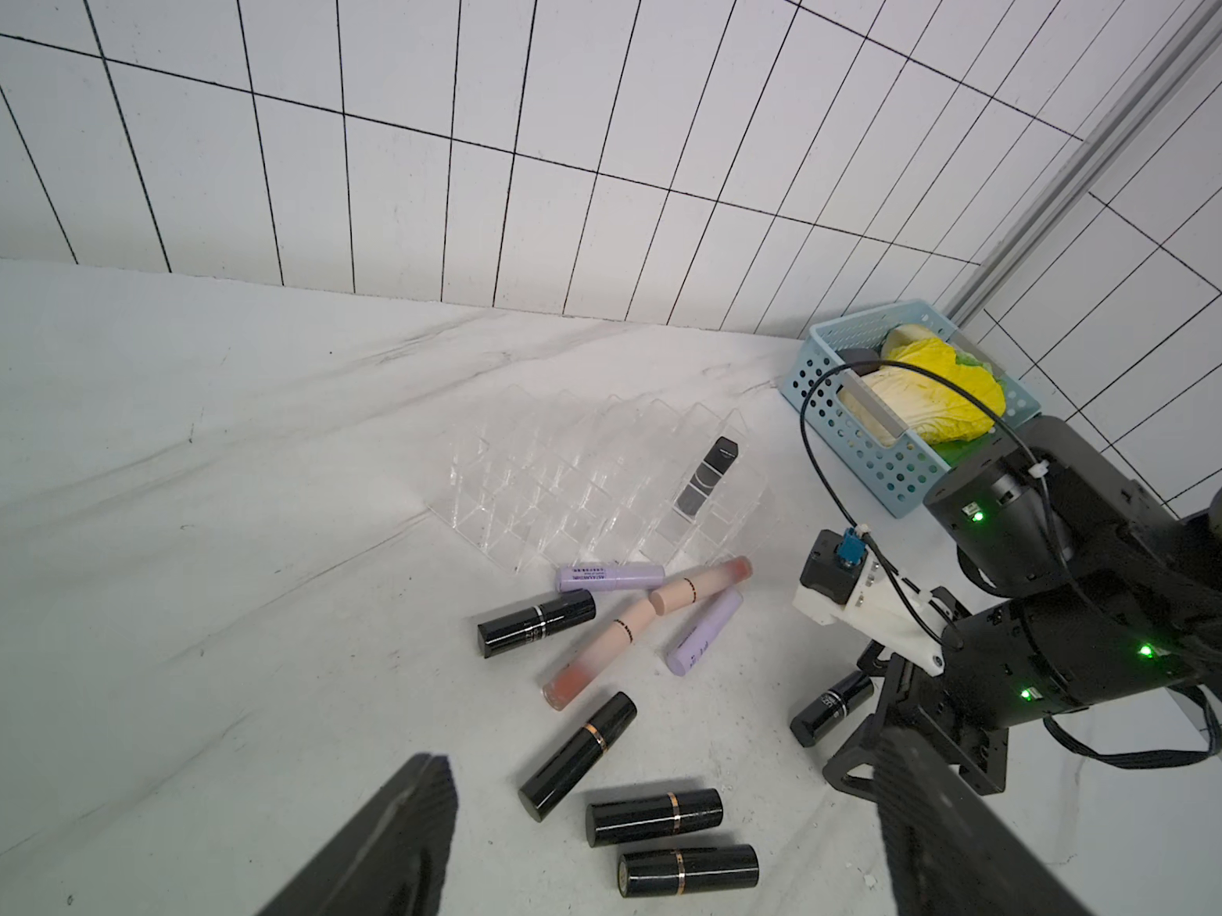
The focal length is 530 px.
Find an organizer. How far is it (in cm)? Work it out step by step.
Location: (569, 470)
Opposite edges: (450, 474), (772, 499)
Apparent size = √((772 − 450)² + (499 − 474)²) = 323 px
True size ≈ 29.1 cm
Distance = focal length × true size ÷ apparent size = 530 × 29.1 ÷ 323 = 47.7 cm
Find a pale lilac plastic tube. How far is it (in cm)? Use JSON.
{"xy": [730, 597], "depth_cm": 40.8}
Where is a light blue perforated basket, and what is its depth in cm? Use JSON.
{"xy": [902, 466], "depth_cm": 51.5}
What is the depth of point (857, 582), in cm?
30.0
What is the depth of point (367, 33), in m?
0.366
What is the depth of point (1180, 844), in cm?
43.8
